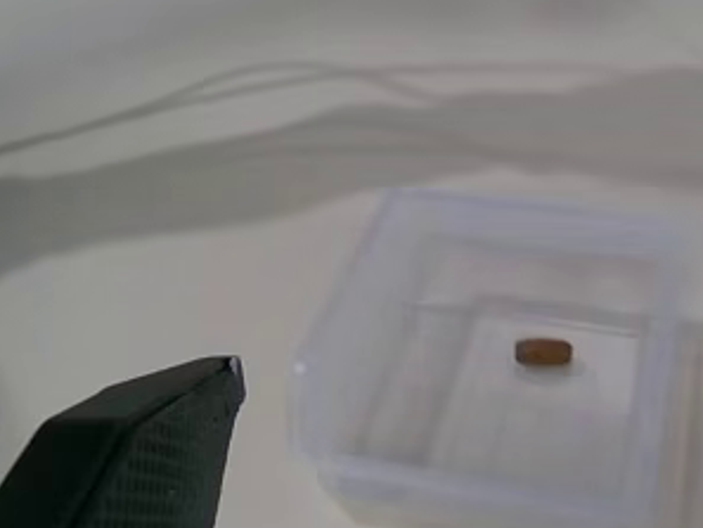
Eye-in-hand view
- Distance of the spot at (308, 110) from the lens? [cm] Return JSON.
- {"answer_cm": 47.9}
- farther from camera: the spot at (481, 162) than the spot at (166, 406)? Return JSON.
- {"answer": true}
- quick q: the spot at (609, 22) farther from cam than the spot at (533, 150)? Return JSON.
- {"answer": true}
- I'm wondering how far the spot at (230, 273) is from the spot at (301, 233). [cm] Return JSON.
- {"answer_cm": 3.5}
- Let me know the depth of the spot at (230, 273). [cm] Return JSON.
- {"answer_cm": 38.5}
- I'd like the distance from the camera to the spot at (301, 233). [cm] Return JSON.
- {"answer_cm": 40.0}
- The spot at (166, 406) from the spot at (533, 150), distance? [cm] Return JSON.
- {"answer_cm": 36.5}
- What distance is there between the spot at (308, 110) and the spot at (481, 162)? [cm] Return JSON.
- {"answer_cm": 9.9}
